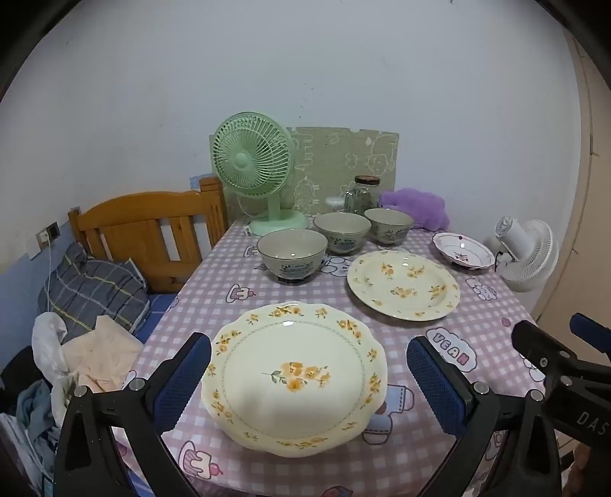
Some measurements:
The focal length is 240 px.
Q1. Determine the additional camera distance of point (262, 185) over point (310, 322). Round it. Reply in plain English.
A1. Along the depth axis, point (262, 185) lies beyond point (310, 322) by 7 inches.

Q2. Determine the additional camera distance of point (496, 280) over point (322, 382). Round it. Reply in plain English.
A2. Along the depth axis, point (496, 280) lies beyond point (322, 382) by 7 inches.

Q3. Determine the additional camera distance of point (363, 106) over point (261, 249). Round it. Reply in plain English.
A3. Along the depth axis, point (363, 106) lies beyond point (261, 249) by 6 inches.

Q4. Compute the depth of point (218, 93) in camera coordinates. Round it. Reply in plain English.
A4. The photo places point (218, 93) at a depth of 21 inches.

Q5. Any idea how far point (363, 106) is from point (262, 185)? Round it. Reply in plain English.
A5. Going straight from point (363, 106) to point (262, 185) covers 16 inches.

